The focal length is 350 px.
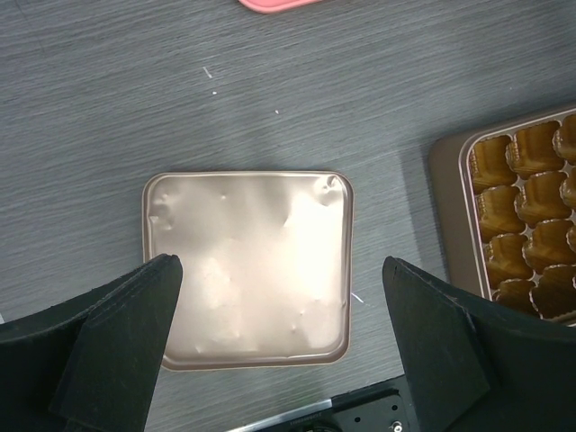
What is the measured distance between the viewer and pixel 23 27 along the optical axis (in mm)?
281

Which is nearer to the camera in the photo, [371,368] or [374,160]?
[374,160]

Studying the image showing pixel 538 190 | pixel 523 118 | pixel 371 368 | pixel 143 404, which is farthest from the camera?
pixel 371 368

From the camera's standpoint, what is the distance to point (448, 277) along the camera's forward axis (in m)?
0.350

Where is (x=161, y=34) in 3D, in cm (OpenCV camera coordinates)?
(-10.6, -15.2, 29.1)

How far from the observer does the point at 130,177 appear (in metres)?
0.307

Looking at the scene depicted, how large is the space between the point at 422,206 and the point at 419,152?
0.167 ft

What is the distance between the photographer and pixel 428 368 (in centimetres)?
10.3

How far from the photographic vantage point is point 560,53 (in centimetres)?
32.4

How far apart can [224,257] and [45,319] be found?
24.7 centimetres

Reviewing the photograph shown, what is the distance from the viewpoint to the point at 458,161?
283 mm

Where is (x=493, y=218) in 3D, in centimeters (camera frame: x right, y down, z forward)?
(19.0, 0.0, 32.5)

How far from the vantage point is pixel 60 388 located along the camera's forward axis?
7.0cm

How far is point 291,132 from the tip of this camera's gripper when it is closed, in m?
0.189

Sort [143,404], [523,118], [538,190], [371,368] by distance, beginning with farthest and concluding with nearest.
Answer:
[371,368]
[538,190]
[523,118]
[143,404]

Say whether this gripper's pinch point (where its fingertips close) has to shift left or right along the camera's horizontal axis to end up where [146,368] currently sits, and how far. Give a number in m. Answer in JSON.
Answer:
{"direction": "left", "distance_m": 0.043}

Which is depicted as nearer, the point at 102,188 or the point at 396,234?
the point at 102,188

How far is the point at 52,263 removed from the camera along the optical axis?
31.3 cm

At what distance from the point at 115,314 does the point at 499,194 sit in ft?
1.076

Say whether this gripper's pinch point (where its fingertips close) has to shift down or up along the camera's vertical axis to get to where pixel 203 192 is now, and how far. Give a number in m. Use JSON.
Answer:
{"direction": "up", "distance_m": 0.041}

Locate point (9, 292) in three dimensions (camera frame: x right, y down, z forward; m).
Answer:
(-0.250, 0.067, 0.313)

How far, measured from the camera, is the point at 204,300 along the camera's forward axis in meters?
0.329

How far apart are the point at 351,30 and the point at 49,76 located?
25.7cm

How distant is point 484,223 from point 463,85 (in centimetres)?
12.9

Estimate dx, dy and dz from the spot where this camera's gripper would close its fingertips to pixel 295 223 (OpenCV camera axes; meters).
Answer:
(0.010, -0.013, 0.176)

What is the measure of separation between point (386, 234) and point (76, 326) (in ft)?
0.970
